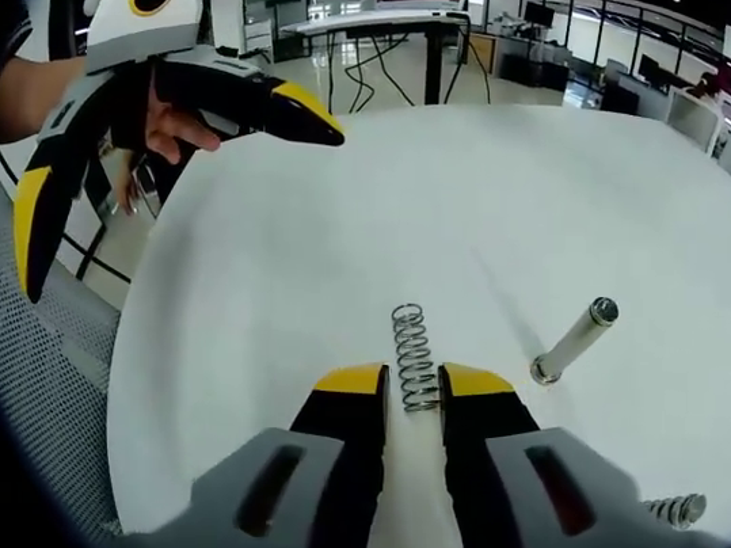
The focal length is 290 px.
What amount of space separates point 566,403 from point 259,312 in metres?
0.168

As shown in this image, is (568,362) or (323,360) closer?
(568,362)

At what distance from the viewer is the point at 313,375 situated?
0.130 m

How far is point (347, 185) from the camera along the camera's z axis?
24.4 centimetres

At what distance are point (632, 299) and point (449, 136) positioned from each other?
0.277 meters

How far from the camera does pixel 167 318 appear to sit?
15.6 cm

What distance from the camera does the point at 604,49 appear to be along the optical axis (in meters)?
2.333

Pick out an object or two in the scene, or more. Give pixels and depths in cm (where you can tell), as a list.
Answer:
- metal pin (574, 341): 8.9 cm
- small wire spring (414, 343)

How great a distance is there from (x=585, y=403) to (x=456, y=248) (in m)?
0.125

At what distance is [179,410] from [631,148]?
0.682 metres

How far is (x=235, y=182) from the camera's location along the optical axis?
269 millimetres

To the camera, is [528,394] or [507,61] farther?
[507,61]

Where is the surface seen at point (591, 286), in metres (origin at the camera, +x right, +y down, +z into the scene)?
(0.148, 0.012, 0.147)

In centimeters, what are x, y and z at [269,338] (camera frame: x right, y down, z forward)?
(-5.2, 3.5, 14.5)

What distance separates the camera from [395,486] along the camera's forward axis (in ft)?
0.301

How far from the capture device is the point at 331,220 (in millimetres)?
210

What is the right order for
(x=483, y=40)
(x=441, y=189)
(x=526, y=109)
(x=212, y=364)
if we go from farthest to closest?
(x=483, y=40) > (x=526, y=109) > (x=441, y=189) > (x=212, y=364)

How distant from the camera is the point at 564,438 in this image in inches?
1.96
